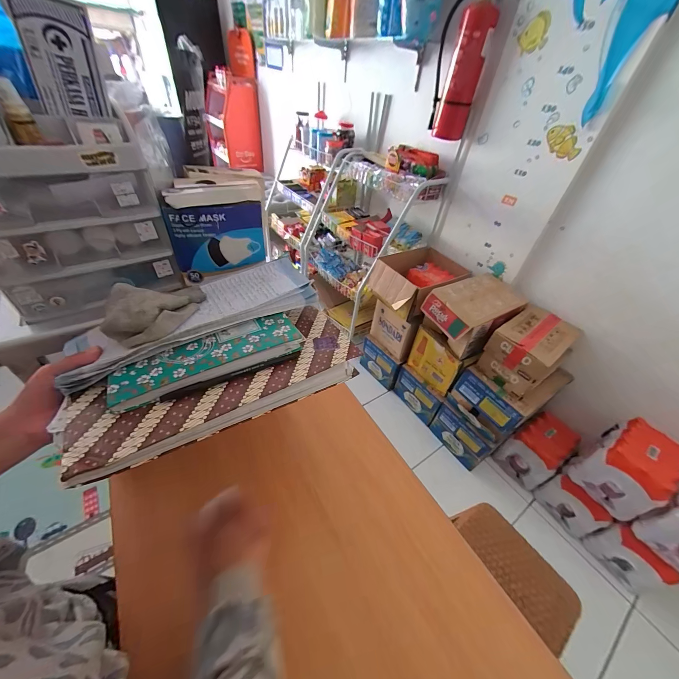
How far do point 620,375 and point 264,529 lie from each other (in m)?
1.557

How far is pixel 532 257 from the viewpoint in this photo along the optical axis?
126.1 centimetres

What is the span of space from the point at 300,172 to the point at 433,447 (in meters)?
2.059

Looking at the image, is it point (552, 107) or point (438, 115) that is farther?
point (438, 115)

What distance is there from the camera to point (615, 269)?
45.89 inches

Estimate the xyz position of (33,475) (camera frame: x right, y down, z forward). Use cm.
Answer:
(-127.1, 56.3, 118.7)

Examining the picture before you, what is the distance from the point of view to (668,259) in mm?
1076

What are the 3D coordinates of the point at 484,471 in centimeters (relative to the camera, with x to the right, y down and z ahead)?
(67.6, 61.5, 133.1)

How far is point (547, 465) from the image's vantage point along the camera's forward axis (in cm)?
120.4

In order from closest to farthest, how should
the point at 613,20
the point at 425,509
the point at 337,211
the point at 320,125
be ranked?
the point at 425,509 < the point at 613,20 < the point at 337,211 < the point at 320,125

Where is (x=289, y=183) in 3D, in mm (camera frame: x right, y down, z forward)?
(-368, -1137, 2084)

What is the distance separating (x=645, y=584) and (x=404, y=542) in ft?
4.008

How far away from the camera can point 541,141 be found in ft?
3.618

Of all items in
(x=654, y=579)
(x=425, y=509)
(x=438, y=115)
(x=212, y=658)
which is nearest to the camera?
(x=212, y=658)

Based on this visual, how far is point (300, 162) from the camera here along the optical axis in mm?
2098

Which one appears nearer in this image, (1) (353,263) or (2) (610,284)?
(2) (610,284)

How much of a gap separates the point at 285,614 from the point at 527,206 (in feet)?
4.971

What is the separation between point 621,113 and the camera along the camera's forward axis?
37.87 inches

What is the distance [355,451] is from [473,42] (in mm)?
1599

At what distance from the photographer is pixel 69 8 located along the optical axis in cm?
28.9

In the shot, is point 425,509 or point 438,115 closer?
point 425,509

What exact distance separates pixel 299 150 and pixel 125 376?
224.6 cm

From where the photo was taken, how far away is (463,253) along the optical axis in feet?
4.717
